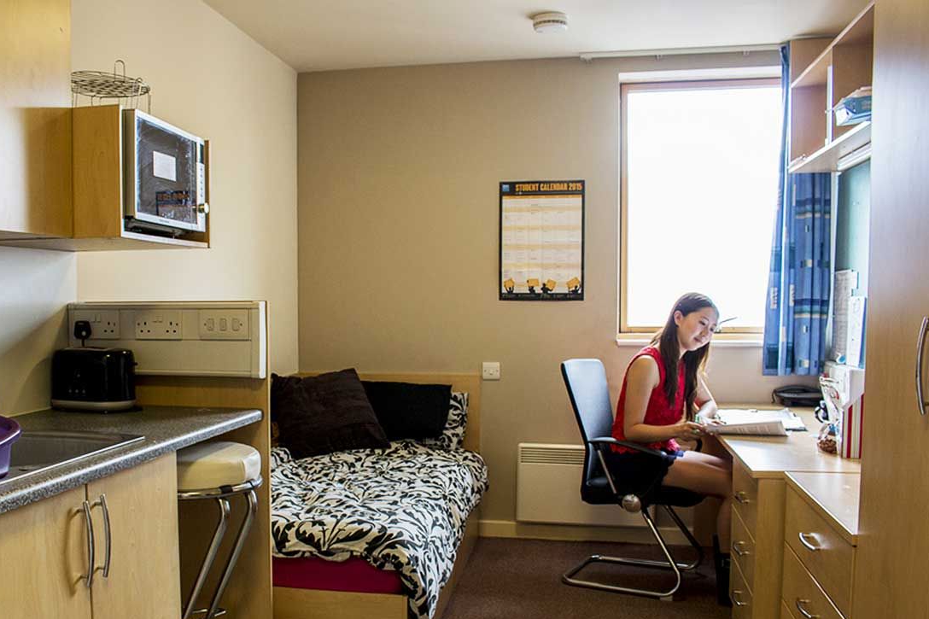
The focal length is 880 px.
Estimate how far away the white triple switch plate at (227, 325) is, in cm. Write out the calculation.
Edge pixels: (198, 325), (250, 325)
True size: about 14.7 cm
Size in the image = 250 - 198 = 52 px
Distance = focal length * true size / size in the image = 880 * 14.7 / 52 = 248.8 cm
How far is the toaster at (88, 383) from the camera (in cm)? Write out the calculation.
Edge pixels: (50, 380), (136, 380)
True size: about 23.9 cm
Size in the image = 136 - 50 = 86 px
Distance = focal length * true size / size in the image = 880 * 23.9 / 86 = 244.6 cm
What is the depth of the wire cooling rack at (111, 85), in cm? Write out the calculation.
Edge pixels: (70, 81), (151, 88)
True size: about 23.3 cm
Size in the image = sqrt((151 - 70)^2 + (88 - 81)^2) = 81 px
Distance = focal length * true size / size in the image = 880 * 23.3 / 81 = 253.1 cm
